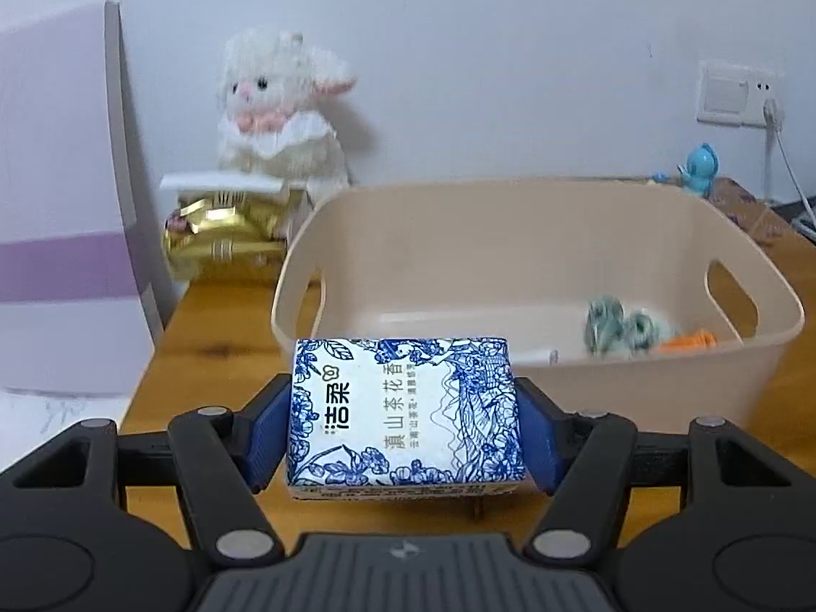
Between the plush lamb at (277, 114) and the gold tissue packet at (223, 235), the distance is 15 centimetres.
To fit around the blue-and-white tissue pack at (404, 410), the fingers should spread 6 centimetres.
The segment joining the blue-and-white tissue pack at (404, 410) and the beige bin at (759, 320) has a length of 27 centimetres.
